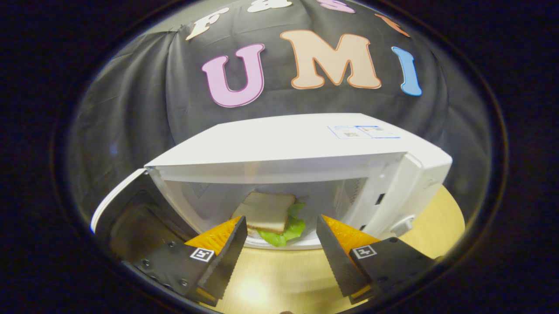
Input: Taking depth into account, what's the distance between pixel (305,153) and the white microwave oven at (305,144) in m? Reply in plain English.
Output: Estimated: 0.024 m.
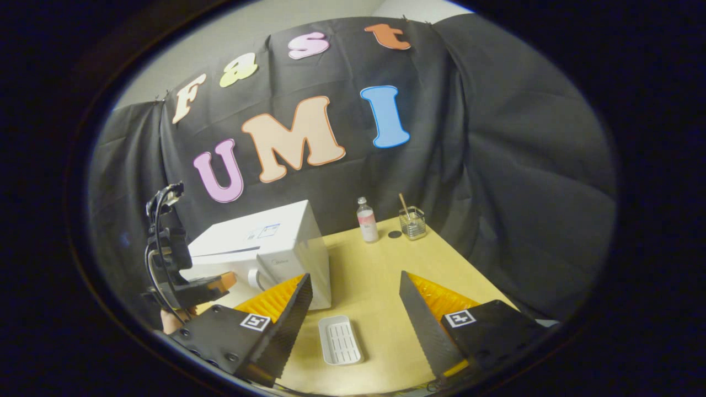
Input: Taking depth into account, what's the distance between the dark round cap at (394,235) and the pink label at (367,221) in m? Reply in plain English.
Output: Estimated: 0.134 m.
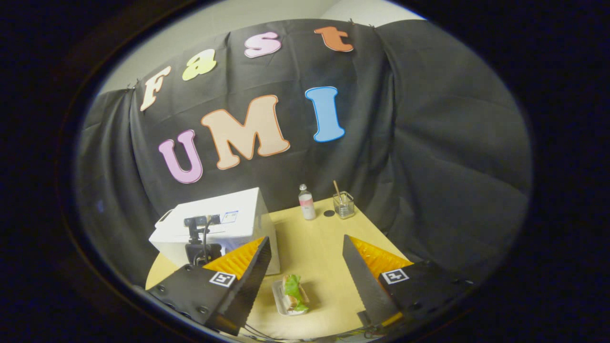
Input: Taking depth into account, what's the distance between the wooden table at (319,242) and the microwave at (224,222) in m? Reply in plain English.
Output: Estimated: 0.362 m.
